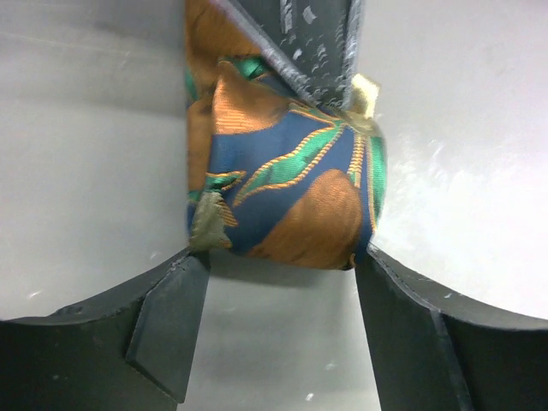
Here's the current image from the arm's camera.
How far back from the lens is pixel (104, 248)? (in inches)
Answer:
5.9 inches
From where this photo was taken, how far away is pixel (526, 69)? (in inches)
Answer:
7.1 inches
distance from camera to pixel (436, 148)? (in inches)
Answer:
6.7 inches
Along the viewing direction, how far away is pixel (387, 223)? (in inches)
Answer:
6.5 inches
How far away from the viewer does pixel (408, 152) sit? (in inches)
Answer:
6.7 inches
Is pixel (71, 177) less than 10 inches out from the lens? True or false?
Answer:
true
